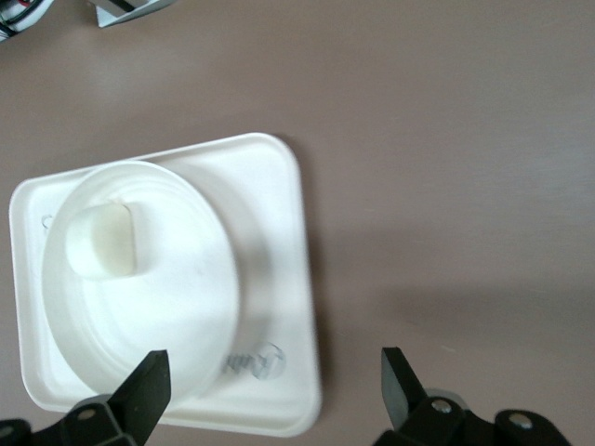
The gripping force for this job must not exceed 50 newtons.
The spot located at 104,240 and the tray located at 279,186: distance? Report lengths in cm.
=> 14.8 cm.
please estimate depth for the plate located at 186,307
Report lengths in cm.
=> 28.5 cm.
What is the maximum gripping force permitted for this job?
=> The maximum permitted gripping force is 50 newtons.
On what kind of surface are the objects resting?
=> A plain, brownish-grey surface
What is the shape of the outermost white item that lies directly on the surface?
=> It is rectangular with rounded corners.
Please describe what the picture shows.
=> The picture shows a small white object on a round white plate, which sits on a white tray on a brownish-grey surface, with two black gripper fingers at the lower edge.
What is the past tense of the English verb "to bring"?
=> Brought
